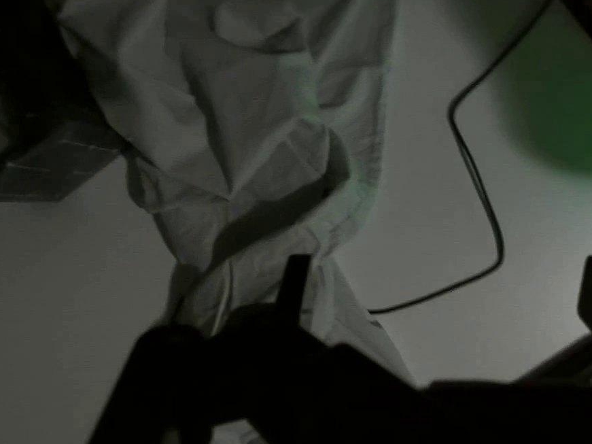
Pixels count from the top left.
Operator: Between pixel (68, 343) and pixel (452, 21), what's the distance (mm)? No need to be exact. Number only.
Robot: 531
Operator: Need the closer of pixel (68, 343) and the cloth near (270, 101) to the camera.
Robot: cloth near (270, 101)
Operator: Length of the straight line joining pixel (28, 171) and the cloth near (270, 101) (mm)? No need to be exact. Number only.
Robot: 216
Operator: What is the depth value of pixel (493, 9) (mm)? No need to be exact. Number only.
Robot: 488
Operator: Which object has the greater depth, pixel (510, 47) or pixel (88, 364)?
Robot: pixel (88, 364)
Operator: Check whether the distance from the camera to pixel (464, 293) is below 800 mm. (Y/N)
Robot: Y
